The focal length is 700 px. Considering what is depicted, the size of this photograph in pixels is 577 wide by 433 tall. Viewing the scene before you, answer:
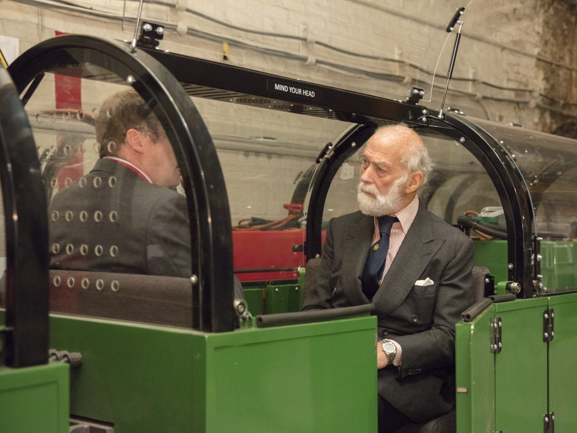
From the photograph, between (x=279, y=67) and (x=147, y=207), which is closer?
(x=147, y=207)

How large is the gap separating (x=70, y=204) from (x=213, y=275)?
2.20 ft

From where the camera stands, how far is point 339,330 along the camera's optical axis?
6.78ft

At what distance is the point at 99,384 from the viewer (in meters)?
1.96

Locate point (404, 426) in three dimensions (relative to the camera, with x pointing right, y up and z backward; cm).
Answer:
(46, -84, -279)

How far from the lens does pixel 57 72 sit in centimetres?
220

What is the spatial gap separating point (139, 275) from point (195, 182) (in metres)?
0.37

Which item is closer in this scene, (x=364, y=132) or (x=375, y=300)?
(x=375, y=300)

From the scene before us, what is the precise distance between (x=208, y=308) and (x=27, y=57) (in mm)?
1088

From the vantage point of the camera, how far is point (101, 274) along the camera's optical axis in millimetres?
2084

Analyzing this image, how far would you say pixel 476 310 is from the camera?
255 cm

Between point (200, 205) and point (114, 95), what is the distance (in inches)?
22.0

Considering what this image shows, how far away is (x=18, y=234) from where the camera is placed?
146cm

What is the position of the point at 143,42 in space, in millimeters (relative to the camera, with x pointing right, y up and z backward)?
(-446, 536, -2164)

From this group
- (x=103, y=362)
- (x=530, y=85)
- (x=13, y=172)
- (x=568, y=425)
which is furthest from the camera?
(x=530, y=85)

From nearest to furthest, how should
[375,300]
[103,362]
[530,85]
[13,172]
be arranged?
[13,172] < [103,362] < [375,300] < [530,85]

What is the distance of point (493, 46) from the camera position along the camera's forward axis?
278 inches

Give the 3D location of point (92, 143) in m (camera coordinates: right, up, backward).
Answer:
(-0.62, 0.23, -2.23)

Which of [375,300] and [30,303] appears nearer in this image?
[30,303]

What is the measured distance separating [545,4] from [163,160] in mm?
6890

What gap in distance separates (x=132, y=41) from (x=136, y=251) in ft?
2.10

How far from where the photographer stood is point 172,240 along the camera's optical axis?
2037mm

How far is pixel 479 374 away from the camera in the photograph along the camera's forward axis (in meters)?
2.54
